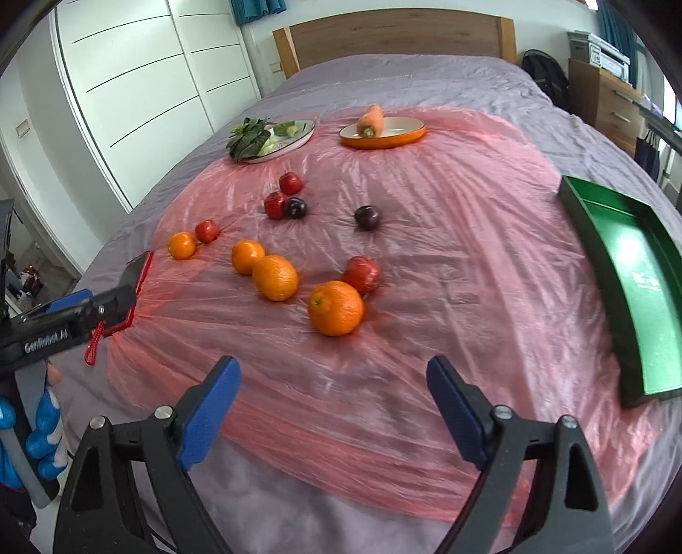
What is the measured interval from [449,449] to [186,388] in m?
0.210

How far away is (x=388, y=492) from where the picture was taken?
116 millimetres

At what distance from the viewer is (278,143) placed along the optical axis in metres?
0.562

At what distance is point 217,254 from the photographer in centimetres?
30.3

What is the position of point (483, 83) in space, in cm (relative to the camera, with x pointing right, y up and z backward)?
(64.6, 87.0, -73.5)

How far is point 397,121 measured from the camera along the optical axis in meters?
0.467

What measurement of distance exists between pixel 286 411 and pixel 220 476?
76 mm

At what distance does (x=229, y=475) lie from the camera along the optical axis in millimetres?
139

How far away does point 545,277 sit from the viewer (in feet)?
0.580

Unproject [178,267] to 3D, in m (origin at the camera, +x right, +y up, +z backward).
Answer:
(-0.205, 0.023, -0.303)

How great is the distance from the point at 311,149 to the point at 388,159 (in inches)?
6.59

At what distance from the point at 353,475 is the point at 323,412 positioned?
47 mm

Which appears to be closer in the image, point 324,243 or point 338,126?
point 324,243

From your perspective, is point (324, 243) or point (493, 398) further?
point (324, 243)

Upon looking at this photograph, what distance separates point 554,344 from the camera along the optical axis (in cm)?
14.0

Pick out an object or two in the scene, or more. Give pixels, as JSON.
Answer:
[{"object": "green tray", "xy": [631, 273]}]

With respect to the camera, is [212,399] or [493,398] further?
[493,398]

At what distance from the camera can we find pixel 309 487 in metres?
0.127
